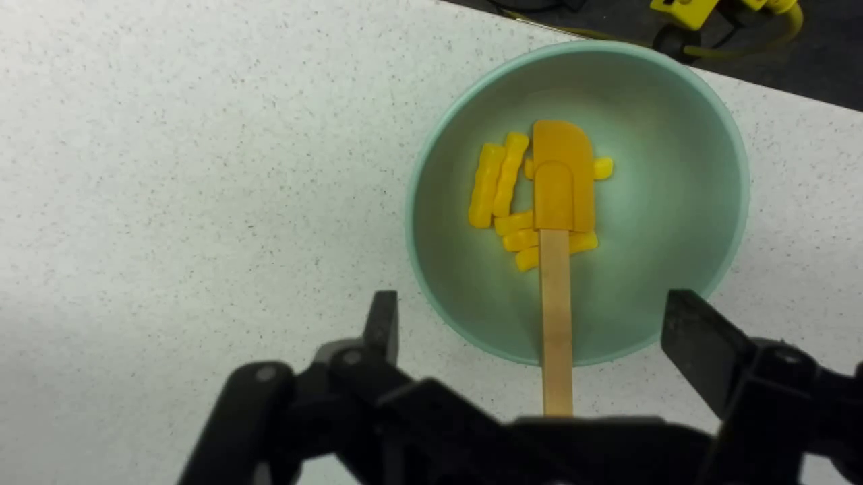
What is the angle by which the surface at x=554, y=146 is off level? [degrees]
24 deg.
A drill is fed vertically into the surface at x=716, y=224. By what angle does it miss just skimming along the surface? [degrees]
7 deg.
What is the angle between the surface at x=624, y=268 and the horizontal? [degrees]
66 deg.
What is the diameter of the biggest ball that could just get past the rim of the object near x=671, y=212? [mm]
159 millimeters.
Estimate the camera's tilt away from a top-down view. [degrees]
19 deg.
